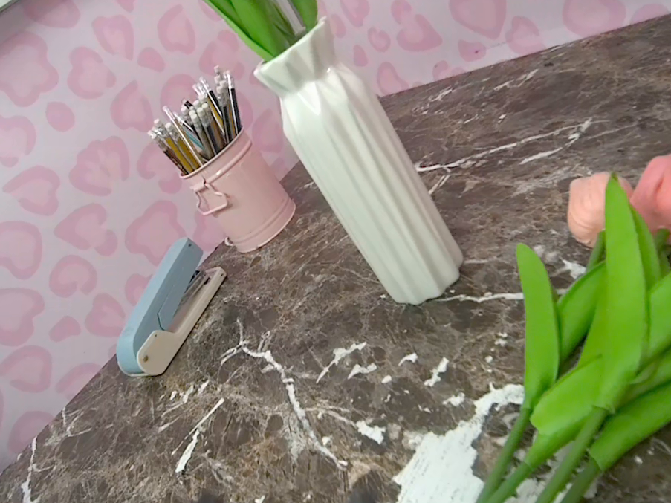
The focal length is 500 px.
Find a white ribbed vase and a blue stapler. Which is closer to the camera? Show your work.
White ribbed vase: at (360, 176), depth ≈ 30.3 cm
Blue stapler: at (167, 299), depth ≈ 52.8 cm
Comparison: 30.3 < 52.8
Closer: white ribbed vase
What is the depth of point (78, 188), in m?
0.671
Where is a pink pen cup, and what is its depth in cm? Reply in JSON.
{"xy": [243, 191], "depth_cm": 56.8}
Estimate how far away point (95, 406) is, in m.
0.543
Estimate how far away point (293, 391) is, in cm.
35.9
